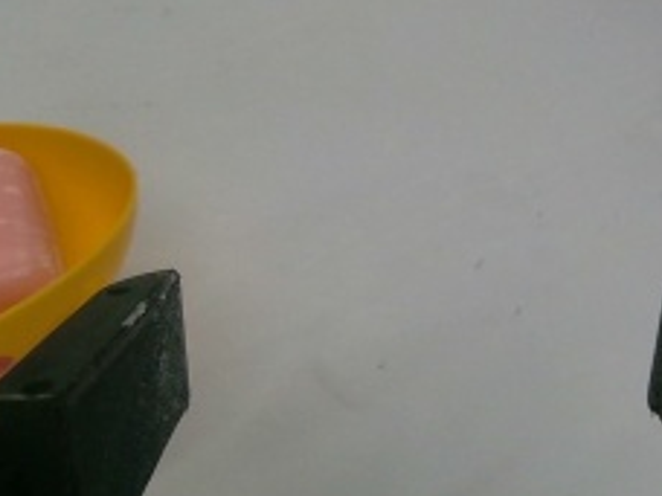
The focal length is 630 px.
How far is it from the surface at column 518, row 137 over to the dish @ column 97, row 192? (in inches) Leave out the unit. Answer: 6.7
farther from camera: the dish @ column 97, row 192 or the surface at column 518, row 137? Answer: surface at column 518, row 137
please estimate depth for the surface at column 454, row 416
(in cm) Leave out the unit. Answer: 18.6
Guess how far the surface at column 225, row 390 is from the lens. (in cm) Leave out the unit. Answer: 19.0
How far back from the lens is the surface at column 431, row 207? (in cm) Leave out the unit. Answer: 23.8
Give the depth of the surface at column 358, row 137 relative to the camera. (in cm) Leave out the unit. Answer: 26.2
